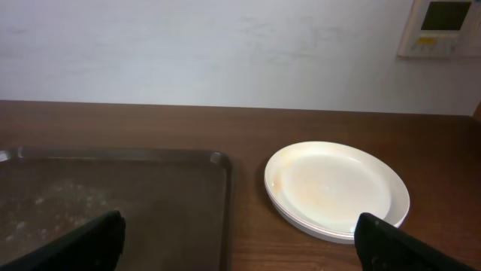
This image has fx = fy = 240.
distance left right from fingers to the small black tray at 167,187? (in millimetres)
left by 105
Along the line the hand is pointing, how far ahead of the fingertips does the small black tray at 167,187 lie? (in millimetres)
222
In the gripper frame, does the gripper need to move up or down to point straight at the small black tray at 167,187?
down
